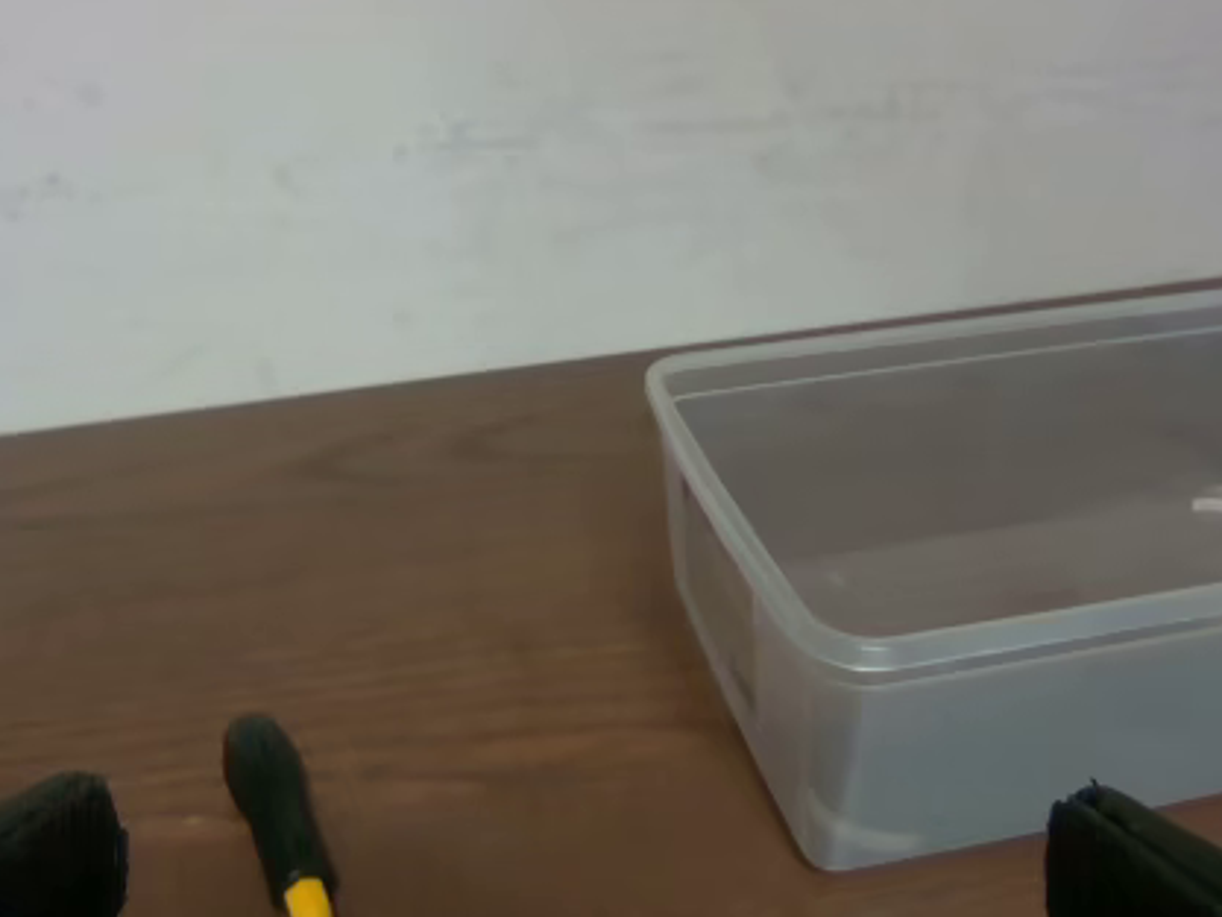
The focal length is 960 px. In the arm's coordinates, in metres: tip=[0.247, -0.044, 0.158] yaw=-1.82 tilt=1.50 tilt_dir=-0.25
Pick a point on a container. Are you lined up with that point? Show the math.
Container: at (1097, 540)
Where the gripper would land if lowered straight down: below the image
Gap right in the image ~ 0.220 m
Gap up in the image ~ 0.288 m
Image right, in the arm's axes = (cos(yaw), sin(yaw)) = (cos(-1.82), sin(-1.82)) = (-0.247, -0.969)
Image up, in the arm's axes = (-sin(yaw), cos(yaw)) = (0.969, -0.247)
Move = gap right * image right + gap up * image up = 0.220 * (-0.247, -0.969) + 0.288 * (0.969, -0.247) = (0.225, -0.284) m
Goal = tip + move = (0.247, -0.044) + (0.225, -0.284) = (0.472, -0.328) m
Distance to move = sqrt(0.225**2 + (-0.284)**2) = 0.362 m
Lined up (within 0.02 m)? 0.362 >= 0.02, so no
